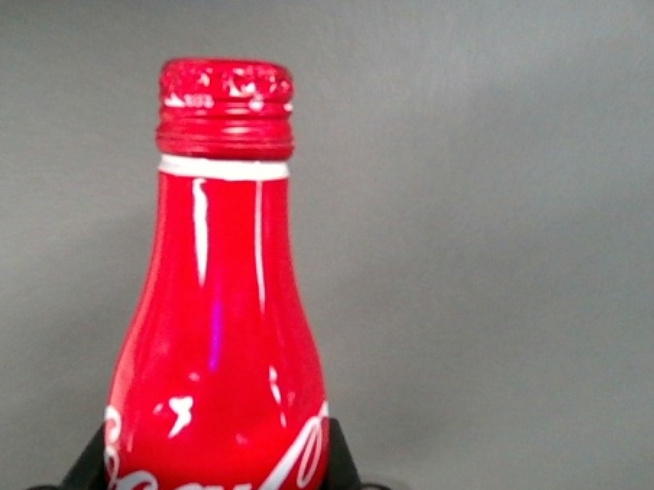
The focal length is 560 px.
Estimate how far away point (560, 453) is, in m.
0.315
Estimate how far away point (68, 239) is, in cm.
28.0
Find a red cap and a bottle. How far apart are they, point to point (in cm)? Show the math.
Red cap: pixel (226, 103), depth ≈ 10.3 cm
Bottle: pixel (217, 385), depth ≈ 10.5 cm
Gap across the image ≈ 5.3 cm
Depth gap = 10.5 - 10.3 = 0.2 cm
Distance = sqrt(gap across the image^2 + depth gap^2) = sqrt(5.3^2 + 0.2^2) = 5.3 cm
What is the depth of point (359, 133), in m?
0.281
